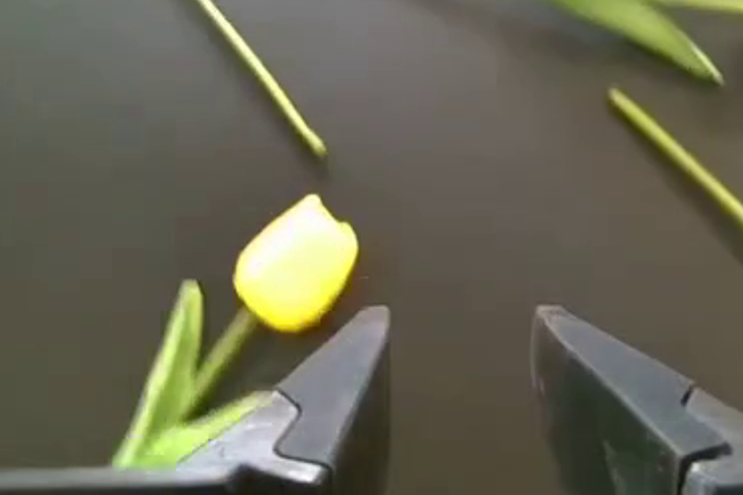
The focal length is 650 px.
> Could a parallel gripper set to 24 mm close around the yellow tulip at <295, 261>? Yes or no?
no
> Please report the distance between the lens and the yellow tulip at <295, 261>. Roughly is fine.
The depth of the yellow tulip at <295, 261> is 22 cm.
